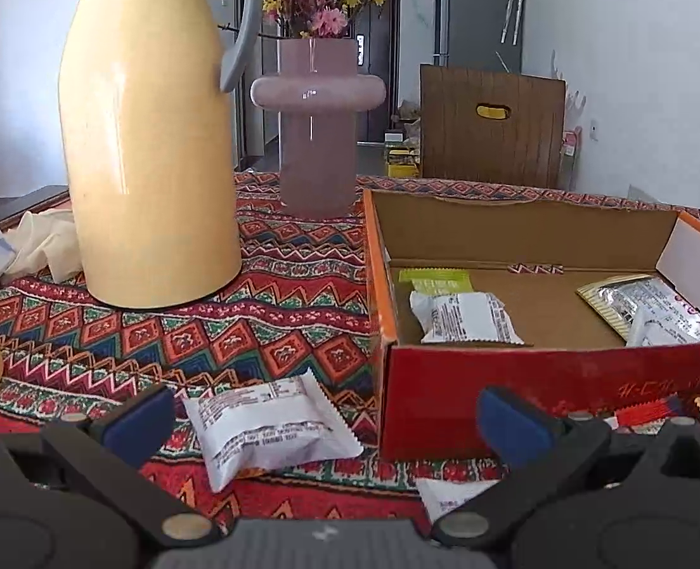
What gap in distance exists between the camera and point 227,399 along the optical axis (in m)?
0.22

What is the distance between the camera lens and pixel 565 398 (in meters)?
0.20

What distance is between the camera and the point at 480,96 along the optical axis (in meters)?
1.14

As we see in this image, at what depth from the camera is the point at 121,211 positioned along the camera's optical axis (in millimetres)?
303

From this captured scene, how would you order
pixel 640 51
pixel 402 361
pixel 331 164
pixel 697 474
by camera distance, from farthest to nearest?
1. pixel 640 51
2. pixel 331 164
3. pixel 402 361
4. pixel 697 474

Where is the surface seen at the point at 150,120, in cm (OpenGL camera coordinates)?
(-13.2, 10.9, -28.3)

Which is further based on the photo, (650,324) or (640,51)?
(640,51)

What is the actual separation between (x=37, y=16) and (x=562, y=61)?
124.33 inches

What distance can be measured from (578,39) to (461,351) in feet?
7.35

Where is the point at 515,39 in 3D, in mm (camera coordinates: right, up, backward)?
(1085, 1566, -2638)

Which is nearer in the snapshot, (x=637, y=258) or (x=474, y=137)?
(x=637, y=258)

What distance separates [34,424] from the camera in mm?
218

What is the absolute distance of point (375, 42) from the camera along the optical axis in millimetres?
4301

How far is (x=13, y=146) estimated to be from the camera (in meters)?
2.62

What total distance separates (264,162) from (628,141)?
2.84 meters

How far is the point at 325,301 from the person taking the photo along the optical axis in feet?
1.16

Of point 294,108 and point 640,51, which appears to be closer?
point 294,108

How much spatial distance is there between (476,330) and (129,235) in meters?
0.24

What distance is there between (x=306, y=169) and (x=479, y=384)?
36.9 centimetres

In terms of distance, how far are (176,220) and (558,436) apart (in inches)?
11.54

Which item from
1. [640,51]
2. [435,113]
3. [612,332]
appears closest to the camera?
[612,332]

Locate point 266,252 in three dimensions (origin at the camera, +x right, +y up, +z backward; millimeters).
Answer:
(-76, 29, -429)

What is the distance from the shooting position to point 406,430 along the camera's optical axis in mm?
209
